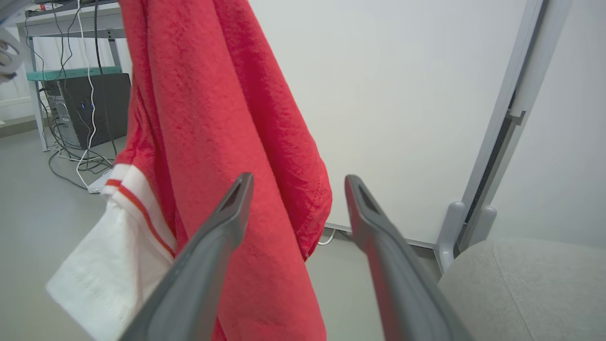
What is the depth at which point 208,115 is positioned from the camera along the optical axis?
0.371 ft

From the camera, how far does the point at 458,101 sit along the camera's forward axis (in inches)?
21.10

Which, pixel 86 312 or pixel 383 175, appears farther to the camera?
pixel 383 175

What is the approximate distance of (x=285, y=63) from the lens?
2.026ft

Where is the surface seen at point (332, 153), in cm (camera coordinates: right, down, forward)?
(9.1, -4.6, 68.4)

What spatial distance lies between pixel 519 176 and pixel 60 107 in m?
2.162

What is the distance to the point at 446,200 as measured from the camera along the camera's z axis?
64.2 cm

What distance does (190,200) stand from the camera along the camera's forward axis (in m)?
0.126

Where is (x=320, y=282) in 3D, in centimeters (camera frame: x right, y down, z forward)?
(5.7, 33.0, 67.4)

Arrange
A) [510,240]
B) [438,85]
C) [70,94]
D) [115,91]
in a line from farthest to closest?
1. [115,91]
2. [70,94]
3. [438,85]
4. [510,240]

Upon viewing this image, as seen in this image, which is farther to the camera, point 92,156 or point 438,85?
point 92,156

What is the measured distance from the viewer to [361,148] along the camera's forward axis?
25.62 inches

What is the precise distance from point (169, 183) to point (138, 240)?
3.4 centimetres

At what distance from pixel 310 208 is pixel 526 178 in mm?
682

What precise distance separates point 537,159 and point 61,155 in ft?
7.483

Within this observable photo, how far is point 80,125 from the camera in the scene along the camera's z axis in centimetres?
140.0

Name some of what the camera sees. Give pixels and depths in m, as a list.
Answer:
- desk [69, 30]: 0.946 m
- dark computer tower [71, 114]: 1.331 m

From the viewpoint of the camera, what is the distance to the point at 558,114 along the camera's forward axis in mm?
482
